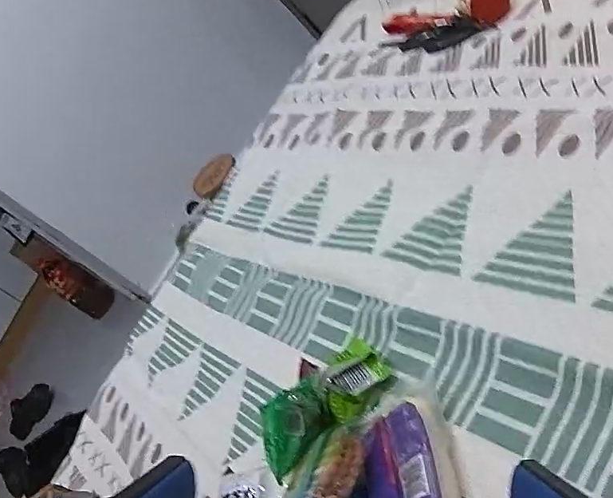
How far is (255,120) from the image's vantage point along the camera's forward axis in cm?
169.0

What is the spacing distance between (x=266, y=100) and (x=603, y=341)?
5.074 ft

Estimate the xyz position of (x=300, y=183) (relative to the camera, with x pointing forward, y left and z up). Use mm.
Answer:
(549, 6, 60)

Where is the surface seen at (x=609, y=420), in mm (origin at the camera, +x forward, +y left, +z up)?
(226, -131, -71)

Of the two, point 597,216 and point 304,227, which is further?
point 304,227

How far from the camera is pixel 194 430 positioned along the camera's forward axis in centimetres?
45.1

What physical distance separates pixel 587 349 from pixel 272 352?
0.812 feet

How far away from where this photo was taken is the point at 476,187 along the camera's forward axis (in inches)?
15.10

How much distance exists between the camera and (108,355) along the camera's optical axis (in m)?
1.716

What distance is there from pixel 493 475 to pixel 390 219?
0.700 feet

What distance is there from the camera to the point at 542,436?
0.809 feet

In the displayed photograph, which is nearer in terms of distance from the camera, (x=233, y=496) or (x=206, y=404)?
(x=233, y=496)

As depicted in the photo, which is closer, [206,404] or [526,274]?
[526,274]

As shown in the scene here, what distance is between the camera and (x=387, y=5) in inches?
25.01

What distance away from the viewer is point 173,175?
1.568 m

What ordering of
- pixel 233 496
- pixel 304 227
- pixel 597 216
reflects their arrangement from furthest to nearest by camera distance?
1. pixel 304 227
2. pixel 233 496
3. pixel 597 216

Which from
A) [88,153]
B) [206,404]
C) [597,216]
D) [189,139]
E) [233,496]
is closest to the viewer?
[597,216]

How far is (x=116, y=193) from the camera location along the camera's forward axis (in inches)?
58.61

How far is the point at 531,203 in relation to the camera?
34.0 centimetres

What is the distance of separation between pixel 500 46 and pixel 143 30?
1.236m

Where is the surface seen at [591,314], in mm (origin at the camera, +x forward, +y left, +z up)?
(263, -137, -29)

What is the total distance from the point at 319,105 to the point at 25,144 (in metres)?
1.014

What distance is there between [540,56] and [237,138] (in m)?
1.313
